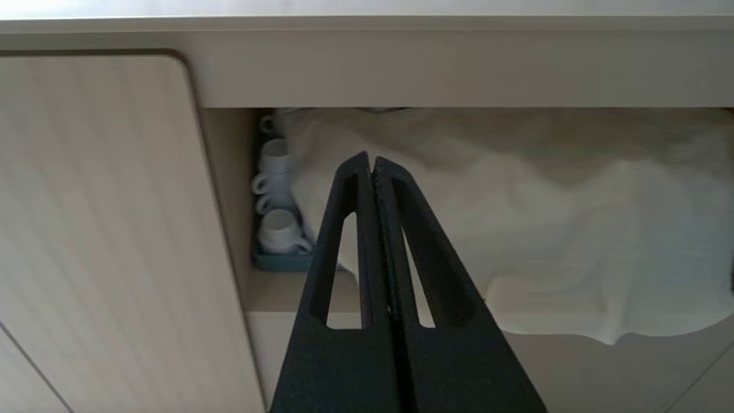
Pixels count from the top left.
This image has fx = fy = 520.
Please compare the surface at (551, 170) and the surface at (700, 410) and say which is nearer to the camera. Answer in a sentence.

Between the surface at (700, 410) and the surface at (551, 170), the nearer to the camera turns out to be the surface at (551, 170).

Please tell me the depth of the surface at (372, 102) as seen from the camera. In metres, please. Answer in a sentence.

Seen from the camera, the surface at (372, 102) lies at a depth of 0.549 m.

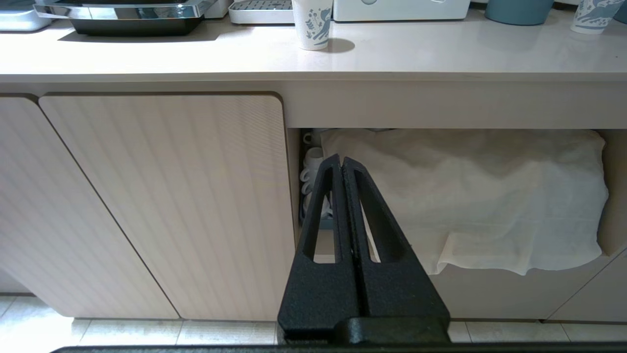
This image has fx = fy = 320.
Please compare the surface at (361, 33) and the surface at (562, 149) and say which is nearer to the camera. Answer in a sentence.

Between the surface at (562, 149) and the surface at (361, 33), the nearer to the camera turns out to be the surface at (361, 33).

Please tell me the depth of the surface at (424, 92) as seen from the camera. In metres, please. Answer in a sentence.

Seen from the camera, the surface at (424, 92) lies at a depth of 0.503 m.

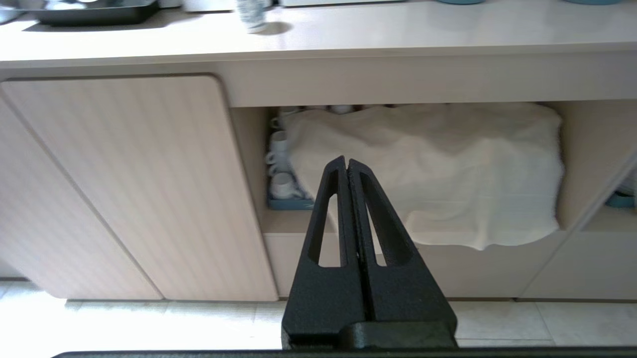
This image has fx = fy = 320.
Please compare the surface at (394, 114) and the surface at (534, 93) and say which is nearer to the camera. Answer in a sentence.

Between the surface at (534, 93) and the surface at (394, 114), the nearer to the camera turns out to be the surface at (534, 93).

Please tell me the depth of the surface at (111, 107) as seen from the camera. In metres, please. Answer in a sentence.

Seen from the camera, the surface at (111, 107) lies at a depth of 0.593 m.

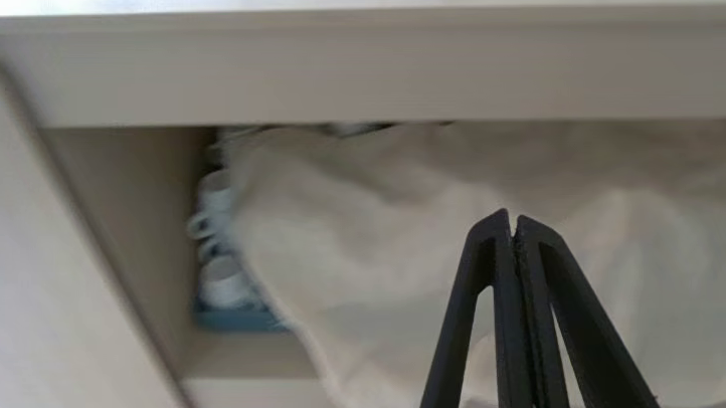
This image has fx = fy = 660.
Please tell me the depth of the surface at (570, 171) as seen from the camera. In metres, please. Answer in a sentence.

Seen from the camera, the surface at (570, 171) lies at a depth of 0.796 m.

